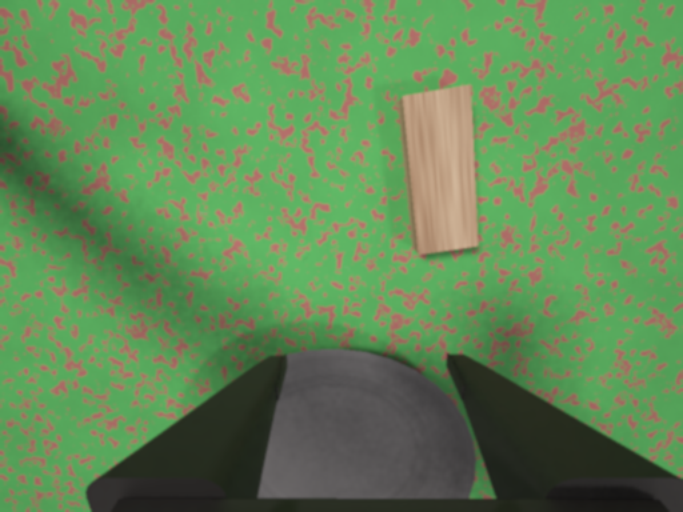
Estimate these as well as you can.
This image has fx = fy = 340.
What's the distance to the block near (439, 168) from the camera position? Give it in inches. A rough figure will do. 8 inches
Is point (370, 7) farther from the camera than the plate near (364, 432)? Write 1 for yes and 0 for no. 0
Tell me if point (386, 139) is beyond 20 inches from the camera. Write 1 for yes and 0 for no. 0
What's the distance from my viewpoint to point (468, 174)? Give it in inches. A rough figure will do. 8 inches
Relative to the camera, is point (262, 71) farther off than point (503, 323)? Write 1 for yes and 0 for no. 0
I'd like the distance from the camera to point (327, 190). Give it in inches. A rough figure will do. 9 inches
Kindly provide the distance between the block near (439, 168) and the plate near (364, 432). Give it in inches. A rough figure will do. 9 inches
